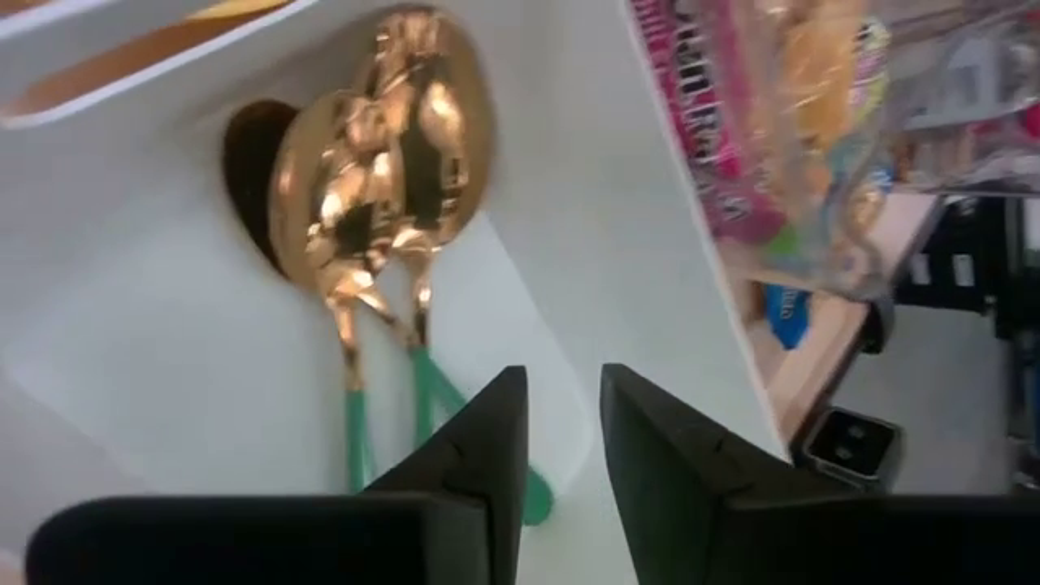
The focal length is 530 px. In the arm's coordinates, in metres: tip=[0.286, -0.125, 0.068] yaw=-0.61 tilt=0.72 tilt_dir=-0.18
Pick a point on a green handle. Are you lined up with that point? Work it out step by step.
Green handle: at (434, 384)
Going straight down, the gripper lands at: (402, 343)
Offset right in the image ≈ 0.012 m
Offset up in the image ≈ -0.016 m
Image right, in the arm's axes = (cos(yaw), sin(yaw)) = (cos(-0.61), sin(-0.61)) = (0.820, -0.573)
Image up, in the arm's axes = (-sin(yaw), cos(yaw)) = (0.573, 0.820)
Move = offset right × image right + offset up × image up = 0.012 × (0.820, -0.573) + (-0.016) × (0.573, 0.820) = (0.001, -0.020) m
Goal = tip + move = (0.286, -0.125) + (0.001, -0.020) = (0.287, -0.145) m
Distance to move = √(0.001² + (-0.020)²) = 0.02002 m
Lined up (within 0.02 m)? 0.02002 ≥ 0.02, so no
